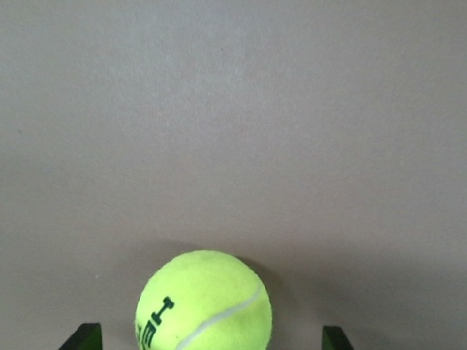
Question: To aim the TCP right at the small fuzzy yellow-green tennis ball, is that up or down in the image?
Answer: Seen from the hand camera, aiming at the small fuzzy yellow-green tennis ball calls for a shift up.

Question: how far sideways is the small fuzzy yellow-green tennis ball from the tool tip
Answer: The lateral move that lines the hand up with the small fuzzy yellow-green tennis ball is 0.4 centimetres to the left.

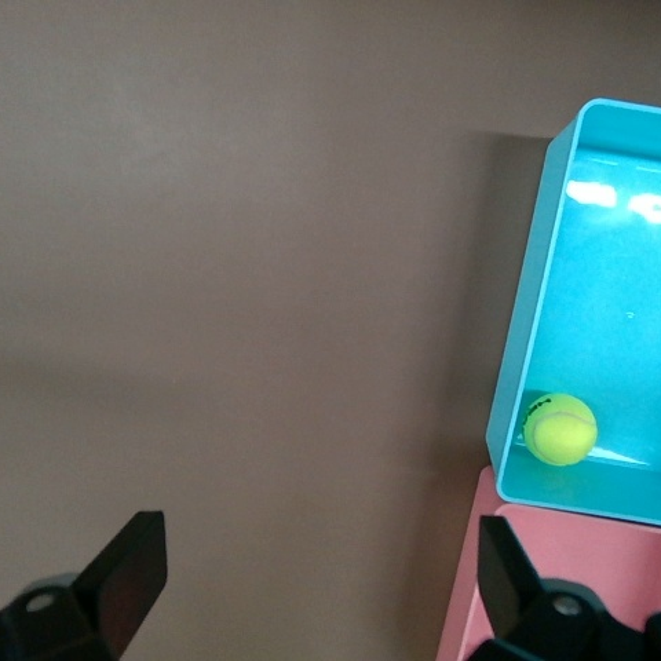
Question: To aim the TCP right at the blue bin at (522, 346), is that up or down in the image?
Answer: Seen from the hand camera, aiming at the blue bin calls for a shift up.

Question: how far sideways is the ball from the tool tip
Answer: The lateral move that lines the hand up with the ball is 19.2 centimetres to the right.

